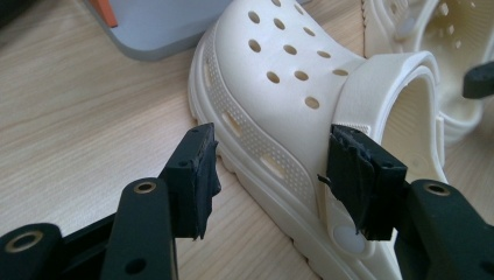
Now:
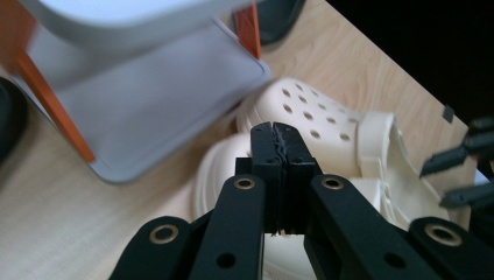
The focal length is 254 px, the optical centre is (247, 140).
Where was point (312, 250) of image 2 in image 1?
on the gripper
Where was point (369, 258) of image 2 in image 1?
on the gripper
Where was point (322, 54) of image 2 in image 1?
out of view
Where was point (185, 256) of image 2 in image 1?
on the gripper
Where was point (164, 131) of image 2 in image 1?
[195, 17]
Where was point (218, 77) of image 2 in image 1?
out of view
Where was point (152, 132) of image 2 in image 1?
[181, 15]
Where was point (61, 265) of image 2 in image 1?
[69, 121]
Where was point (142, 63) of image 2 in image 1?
out of view
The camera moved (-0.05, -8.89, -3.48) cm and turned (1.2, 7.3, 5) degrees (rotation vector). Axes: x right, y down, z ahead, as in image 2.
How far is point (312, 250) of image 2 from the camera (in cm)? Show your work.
Same point in image 1: it moves with the camera, so can't triangulate
Depth: about 7.5 cm
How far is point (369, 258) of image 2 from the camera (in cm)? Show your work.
Same point in image 1: it moves with the camera, so can't triangulate
Depth: about 4.8 cm
